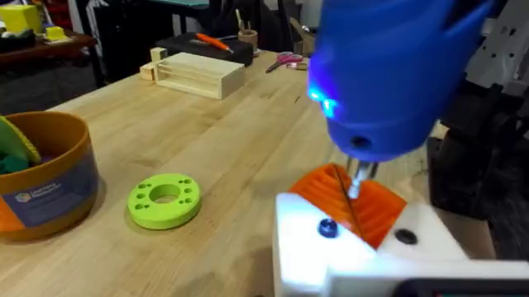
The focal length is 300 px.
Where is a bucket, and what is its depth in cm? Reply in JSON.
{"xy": [45, 176], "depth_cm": 29.5}
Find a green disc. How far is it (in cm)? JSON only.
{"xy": [164, 198], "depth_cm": 39.4}
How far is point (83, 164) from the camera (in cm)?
33.3
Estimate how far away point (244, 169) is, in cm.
46.3
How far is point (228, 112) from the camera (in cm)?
62.3
